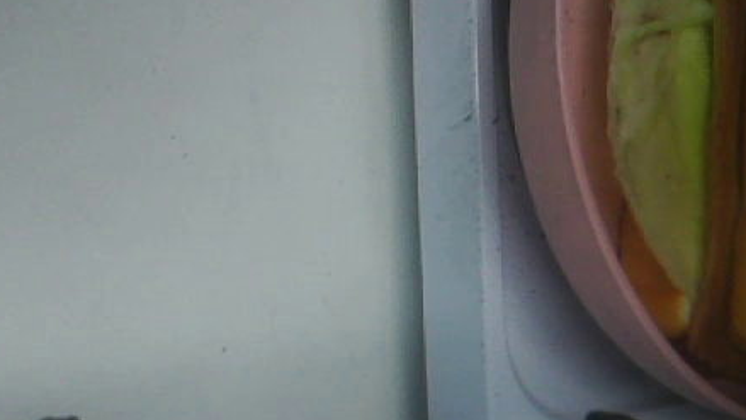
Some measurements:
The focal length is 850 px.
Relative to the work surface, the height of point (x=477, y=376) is 4.5 cm.
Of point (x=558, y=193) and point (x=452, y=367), point (x=452, y=367) is lower.
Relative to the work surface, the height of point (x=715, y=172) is 7.9 cm.
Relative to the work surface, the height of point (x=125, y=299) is 0.0 cm.
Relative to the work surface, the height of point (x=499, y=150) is 4.6 cm.
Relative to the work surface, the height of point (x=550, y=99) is 7.9 cm.
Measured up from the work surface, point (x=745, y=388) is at 7.9 cm.
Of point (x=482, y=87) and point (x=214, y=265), point (x=482, y=87) is higher.
